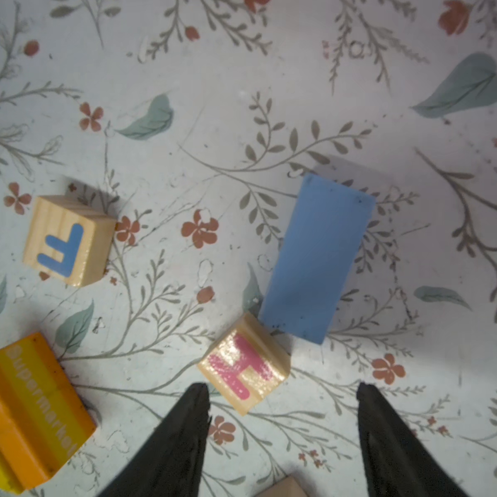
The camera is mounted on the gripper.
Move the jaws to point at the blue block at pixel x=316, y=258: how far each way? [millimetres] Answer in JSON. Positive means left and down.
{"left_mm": -14, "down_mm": -33}
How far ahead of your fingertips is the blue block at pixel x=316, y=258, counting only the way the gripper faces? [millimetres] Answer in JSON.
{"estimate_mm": 34}
